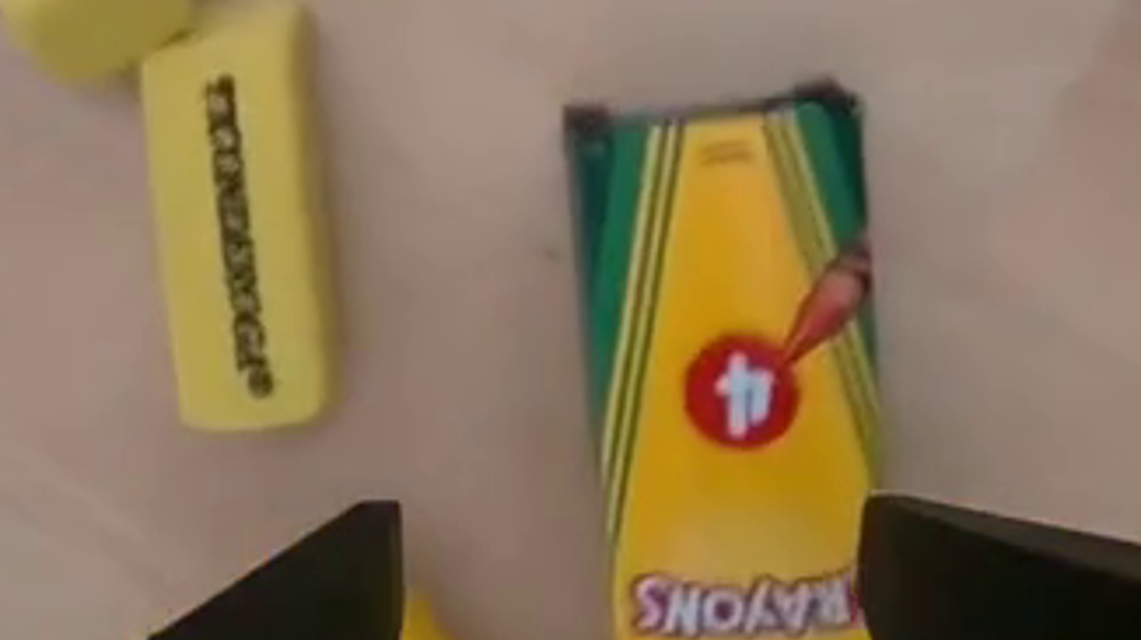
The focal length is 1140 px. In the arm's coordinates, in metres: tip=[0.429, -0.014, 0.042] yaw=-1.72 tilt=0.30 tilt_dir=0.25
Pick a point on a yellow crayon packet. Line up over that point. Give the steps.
Yellow crayon packet: pixel (736, 540)
Where the gripper would land: (660, 481)
Error right in the image ≈ 0.010 m
Error up in the image ≈ -0.008 m
Image right, in the arm's axes = (cos(yaw), sin(yaw)) = (cos(-1.72), sin(-1.72)) = (-0.149, -0.989)
Image up, in the arm's axes = (-sin(yaw), cos(yaw)) = (0.989, -0.149)
Move = error right × image right + error up × image up = 0.010 × (-0.149, -0.989) + (-0.008) × (0.989, -0.149) = (-0.009, -0.009) m
Target = tip + move = (0.429, -0.014) + (-0.009, -0.009) = (0.420, -0.023) m
Distance to move = √((-0.009)² + (-0.009)²) = 0.013 m
Already lined up (within 0.02 m)? 0.013 < 0.02, so yes
